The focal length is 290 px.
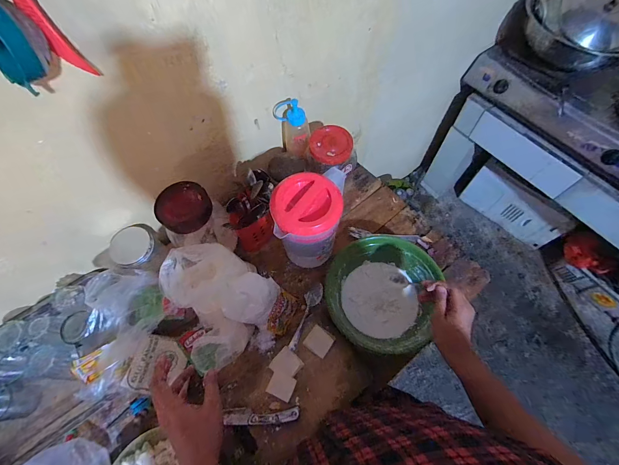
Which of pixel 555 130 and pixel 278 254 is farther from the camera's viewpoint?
pixel 555 130

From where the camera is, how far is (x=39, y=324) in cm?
60.7

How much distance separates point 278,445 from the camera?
0.55 m

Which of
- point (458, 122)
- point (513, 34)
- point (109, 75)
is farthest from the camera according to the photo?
point (458, 122)

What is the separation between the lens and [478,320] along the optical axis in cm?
143.4

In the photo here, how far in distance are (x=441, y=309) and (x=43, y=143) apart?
680mm

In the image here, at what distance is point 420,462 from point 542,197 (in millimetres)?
1527

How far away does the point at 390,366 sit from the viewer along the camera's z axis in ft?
1.97

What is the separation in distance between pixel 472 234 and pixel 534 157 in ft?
1.95

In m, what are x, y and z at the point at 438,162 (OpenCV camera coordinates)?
(0.699, -0.378, 1.600)

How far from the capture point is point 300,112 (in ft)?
2.28

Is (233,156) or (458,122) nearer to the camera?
(233,156)

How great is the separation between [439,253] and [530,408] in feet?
3.78

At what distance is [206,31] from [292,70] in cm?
21.6

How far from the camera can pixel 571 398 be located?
1316mm

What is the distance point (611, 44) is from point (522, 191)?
63.1cm

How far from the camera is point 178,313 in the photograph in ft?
2.10

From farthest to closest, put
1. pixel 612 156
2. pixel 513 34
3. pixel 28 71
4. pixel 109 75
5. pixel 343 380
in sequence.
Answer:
pixel 513 34, pixel 612 156, pixel 343 380, pixel 109 75, pixel 28 71

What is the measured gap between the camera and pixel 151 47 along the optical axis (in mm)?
441

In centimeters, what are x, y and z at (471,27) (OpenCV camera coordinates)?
(87.1, -109.8, 158.3)

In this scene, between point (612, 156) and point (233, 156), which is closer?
point (233, 156)

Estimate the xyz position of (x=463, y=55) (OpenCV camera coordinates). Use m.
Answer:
(0.864, -0.995, 1.659)

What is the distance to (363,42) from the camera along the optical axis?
0.71 metres
